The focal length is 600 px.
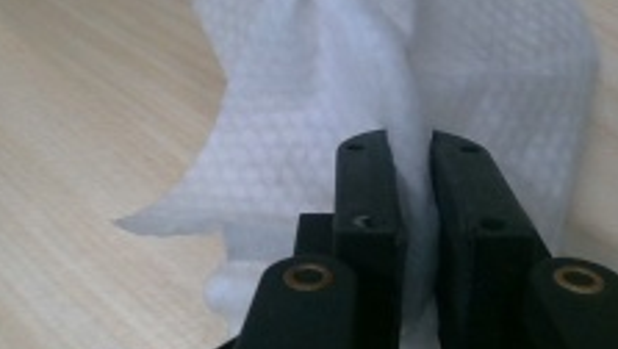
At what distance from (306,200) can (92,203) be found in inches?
2.47

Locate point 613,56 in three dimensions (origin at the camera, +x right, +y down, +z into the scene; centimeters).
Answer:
(7.0, -2.7, 13.2)

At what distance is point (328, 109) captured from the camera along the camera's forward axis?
0.12 meters

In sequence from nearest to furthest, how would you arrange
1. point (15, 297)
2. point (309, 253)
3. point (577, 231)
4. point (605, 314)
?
1. point (605, 314)
2. point (309, 253)
3. point (577, 231)
4. point (15, 297)

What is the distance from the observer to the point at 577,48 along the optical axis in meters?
0.12

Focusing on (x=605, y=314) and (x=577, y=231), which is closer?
(x=605, y=314)

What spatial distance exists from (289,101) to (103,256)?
0.193ft

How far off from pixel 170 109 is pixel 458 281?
3.86 inches

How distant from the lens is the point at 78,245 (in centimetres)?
14.8

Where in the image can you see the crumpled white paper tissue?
(411,65)

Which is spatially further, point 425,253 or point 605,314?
point 425,253

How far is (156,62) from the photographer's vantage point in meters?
0.16

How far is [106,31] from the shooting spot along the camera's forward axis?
16.6 cm

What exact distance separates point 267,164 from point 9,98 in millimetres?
87

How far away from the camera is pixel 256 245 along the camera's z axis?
0.12m

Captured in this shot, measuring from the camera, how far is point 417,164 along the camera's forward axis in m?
0.10

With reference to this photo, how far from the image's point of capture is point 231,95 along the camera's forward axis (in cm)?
13.4

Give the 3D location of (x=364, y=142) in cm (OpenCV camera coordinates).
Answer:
(0.9, -0.5, 9.6)
